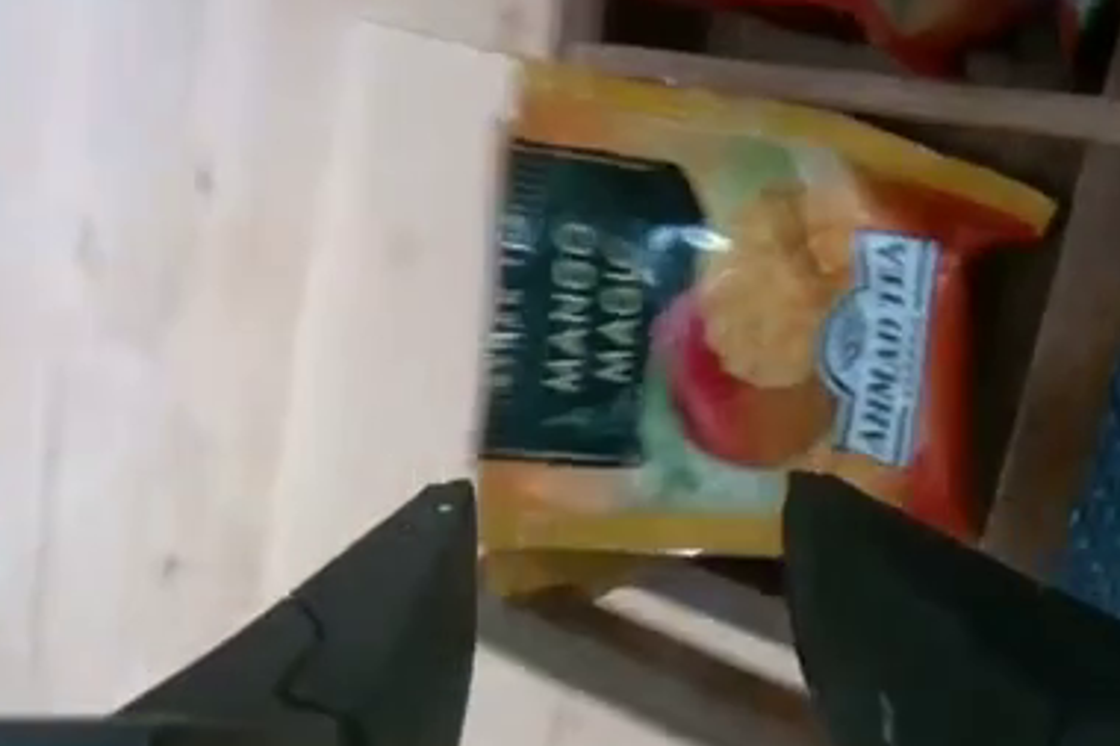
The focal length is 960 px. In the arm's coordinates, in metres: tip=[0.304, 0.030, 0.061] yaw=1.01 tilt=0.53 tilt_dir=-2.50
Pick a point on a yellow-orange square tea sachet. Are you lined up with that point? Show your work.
Yellow-orange square tea sachet: at (744, 349)
Going straight down, the gripper lands at: (666, 465)
Error right in the image ≈ 0.008 m
Error up in the image ≈ 0.016 m
Image right, in the arm's axes = (cos(yaw), sin(yaw)) = (cos(1.01), sin(1.01)) = (0.532, 0.847)
Image up, in the arm's axes = (-sin(yaw), cos(yaw)) = (-0.847, 0.532)
Move = error right × image right + error up × image up = 0.008 × (0.532, 0.847) + 0.016 × (-0.847, 0.532) = (-0.009, 0.015) m
New position = tip + move = (0.304, 0.030) + (-0.009, 0.015) = (0.295, 0.045) m
Length of the move = √((-0.009)² + 0.015²) = 0.017 m
Lined up (within 0.02 m)? 0.017 < 0.02, so yes
